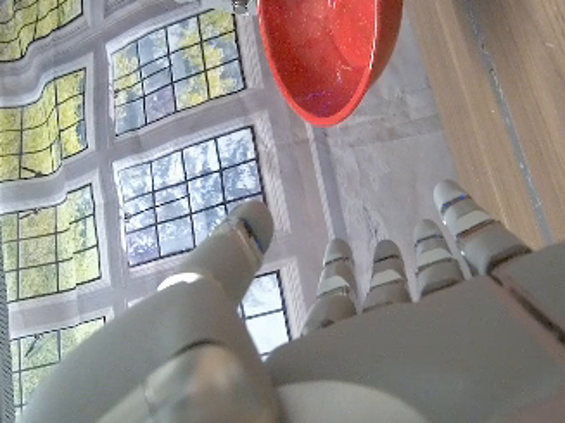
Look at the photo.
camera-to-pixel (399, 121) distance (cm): 59.4
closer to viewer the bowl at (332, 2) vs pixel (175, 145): bowl at (332, 2)
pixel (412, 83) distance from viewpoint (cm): 59.9
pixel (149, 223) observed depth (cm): 69.7
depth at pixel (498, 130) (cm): 33.8
